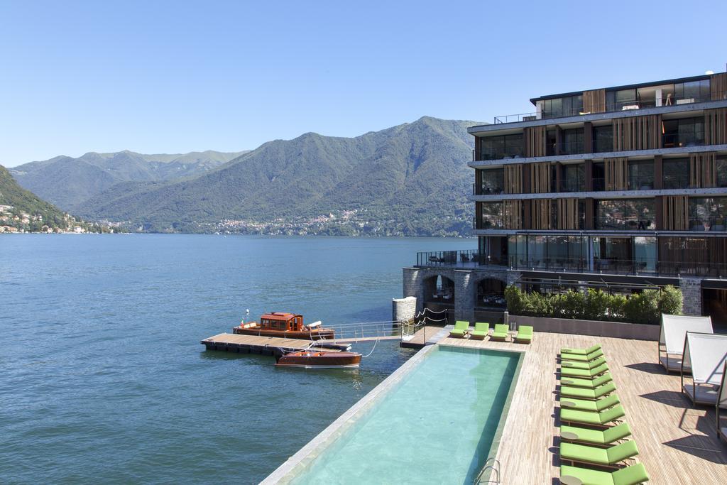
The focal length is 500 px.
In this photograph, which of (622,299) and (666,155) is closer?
(622,299)

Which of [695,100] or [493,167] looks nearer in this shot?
[695,100]

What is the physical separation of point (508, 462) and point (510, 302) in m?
19.8

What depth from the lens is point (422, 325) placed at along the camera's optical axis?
38.3 metres

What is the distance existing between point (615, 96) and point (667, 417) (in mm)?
27872

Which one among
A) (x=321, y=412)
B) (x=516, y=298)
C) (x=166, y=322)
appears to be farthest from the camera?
(x=166, y=322)

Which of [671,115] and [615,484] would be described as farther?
[671,115]

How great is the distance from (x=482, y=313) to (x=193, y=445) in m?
19.0

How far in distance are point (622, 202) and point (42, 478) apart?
119 ft

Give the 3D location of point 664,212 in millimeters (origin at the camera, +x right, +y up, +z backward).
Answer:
(20053, 1989, -33188)

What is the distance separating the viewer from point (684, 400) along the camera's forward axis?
16.2m

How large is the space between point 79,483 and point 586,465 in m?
17.5

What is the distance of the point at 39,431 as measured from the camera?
23016mm

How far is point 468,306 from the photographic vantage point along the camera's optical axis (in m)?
37.2

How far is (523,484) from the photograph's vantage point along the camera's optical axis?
10.9m

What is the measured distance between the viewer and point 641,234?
33.5 meters

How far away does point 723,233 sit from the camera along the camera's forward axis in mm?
31078

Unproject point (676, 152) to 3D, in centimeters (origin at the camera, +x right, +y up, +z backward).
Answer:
(2049, 589, -3253)

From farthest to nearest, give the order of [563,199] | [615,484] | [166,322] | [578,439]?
[166,322] → [563,199] → [578,439] → [615,484]

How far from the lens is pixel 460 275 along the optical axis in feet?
123

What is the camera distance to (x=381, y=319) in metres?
46.8

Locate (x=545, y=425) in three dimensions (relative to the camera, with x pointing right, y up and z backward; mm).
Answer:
(5201, -5231, -14211)

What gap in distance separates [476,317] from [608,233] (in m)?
11.4
